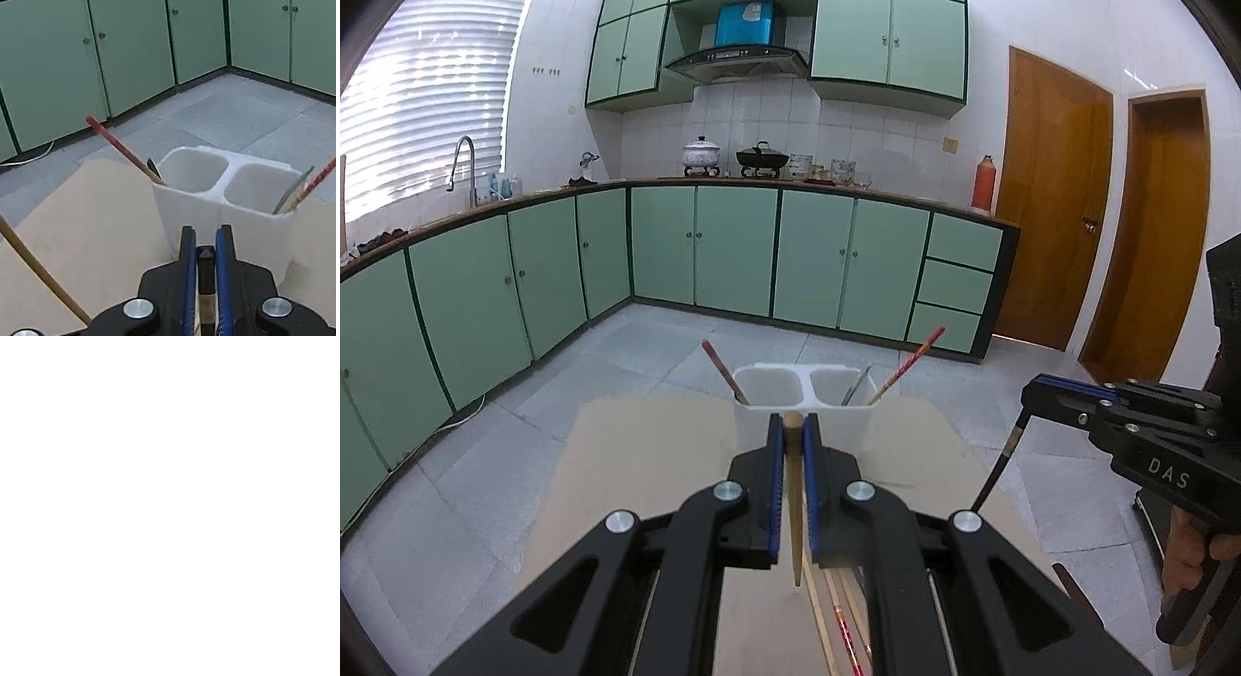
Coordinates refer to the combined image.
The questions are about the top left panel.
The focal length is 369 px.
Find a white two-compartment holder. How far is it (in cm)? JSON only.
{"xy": [181, 214], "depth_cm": 36.4}
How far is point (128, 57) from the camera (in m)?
1.75
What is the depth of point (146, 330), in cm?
7.0
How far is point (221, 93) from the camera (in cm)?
206.7
